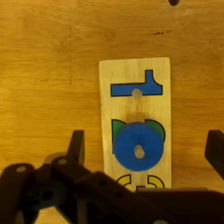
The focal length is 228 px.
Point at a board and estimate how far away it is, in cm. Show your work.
Location: (121, 107)
Edge pixels: (101, 126), (170, 123)
Span in pixels = √((170 - 101)² + (126 - 123)²) = 69 px
True span ≈ 5.6 cm
Depth = focal length · true span / span in pixels = 228 · 5.6 / 69 = 18.5 cm
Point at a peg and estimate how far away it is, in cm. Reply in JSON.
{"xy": [139, 151], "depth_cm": 16.4}
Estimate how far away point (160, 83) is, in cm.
17.8
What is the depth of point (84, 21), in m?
0.180
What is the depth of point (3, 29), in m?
0.185
